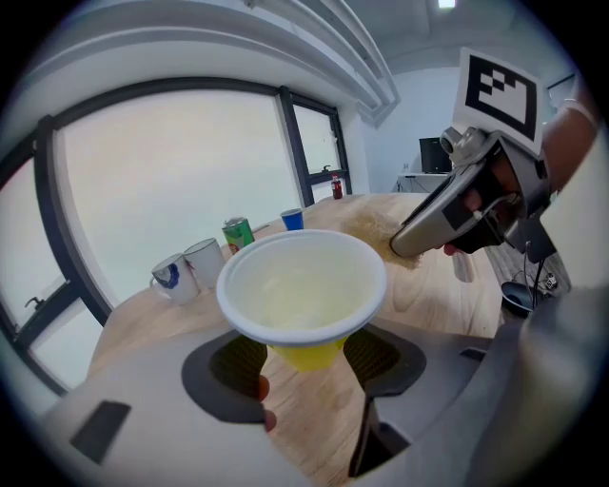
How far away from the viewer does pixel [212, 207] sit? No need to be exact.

Estimated at 779 millimeters.

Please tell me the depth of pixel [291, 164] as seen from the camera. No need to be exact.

Somewhere near 1196 millimeters.

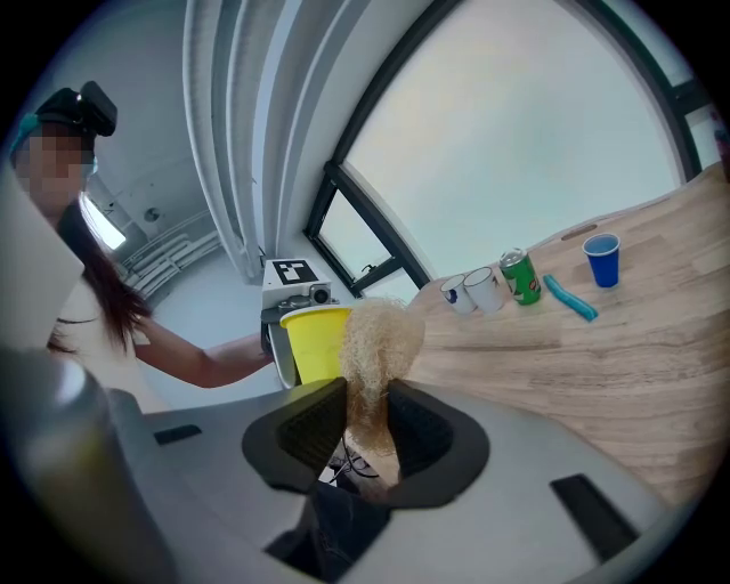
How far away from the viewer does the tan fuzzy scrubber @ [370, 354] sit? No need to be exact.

Estimated at 103 millimeters.

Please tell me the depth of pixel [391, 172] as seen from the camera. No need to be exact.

Somewhere near 911 millimeters.

